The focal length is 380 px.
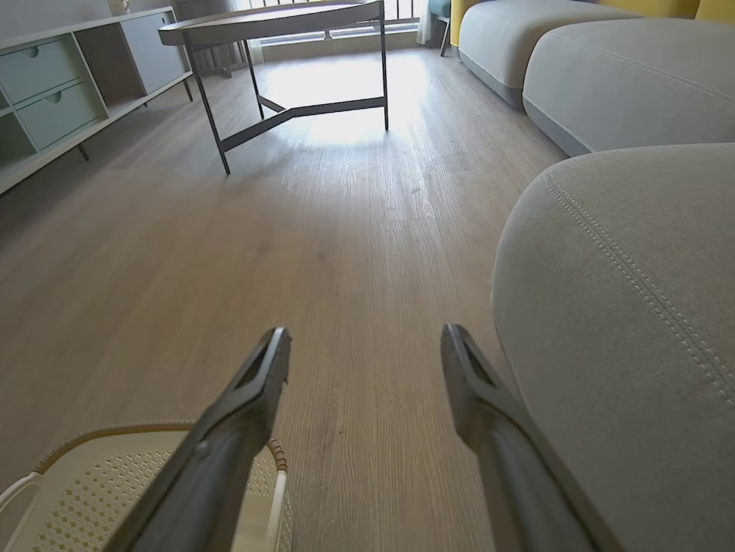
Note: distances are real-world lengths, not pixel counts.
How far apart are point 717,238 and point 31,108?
5.659ft

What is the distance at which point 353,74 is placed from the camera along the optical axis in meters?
2.29

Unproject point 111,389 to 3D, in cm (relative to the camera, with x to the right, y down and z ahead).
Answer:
(-46.4, 20.5, 66.9)

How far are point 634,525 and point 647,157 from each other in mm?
336

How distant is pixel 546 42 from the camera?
1213 millimetres

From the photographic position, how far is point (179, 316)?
2.637 feet

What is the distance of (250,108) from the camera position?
1941mm

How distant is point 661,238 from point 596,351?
101 millimetres

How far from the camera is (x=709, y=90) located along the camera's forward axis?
620mm

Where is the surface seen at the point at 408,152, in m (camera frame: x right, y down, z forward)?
(0.146, -0.441, 1.342)

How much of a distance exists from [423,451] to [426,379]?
0.12 metres

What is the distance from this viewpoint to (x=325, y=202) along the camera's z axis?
112.6cm

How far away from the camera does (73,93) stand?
1358 mm

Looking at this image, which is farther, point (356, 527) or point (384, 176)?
point (384, 176)

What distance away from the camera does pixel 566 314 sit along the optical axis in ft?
1.13

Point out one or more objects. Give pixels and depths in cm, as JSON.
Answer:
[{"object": "seat", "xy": [638, 307], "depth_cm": 27.0}]

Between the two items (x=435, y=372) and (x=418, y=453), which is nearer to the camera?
(x=418, y=453)

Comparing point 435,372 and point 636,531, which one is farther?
point 435,372
